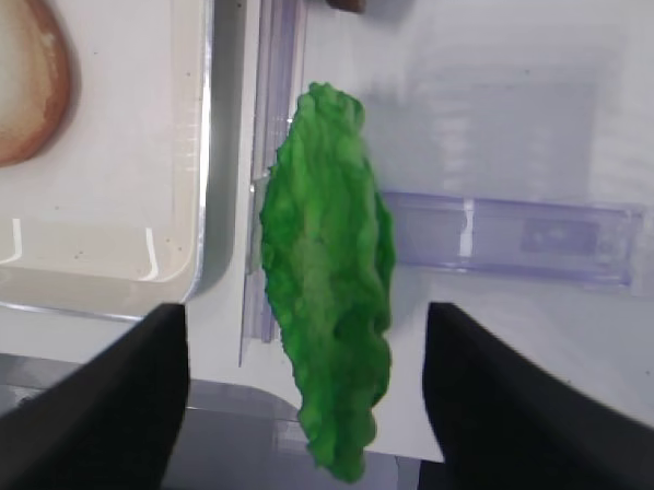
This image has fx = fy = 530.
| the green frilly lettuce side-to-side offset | Right: 0.2 in. |
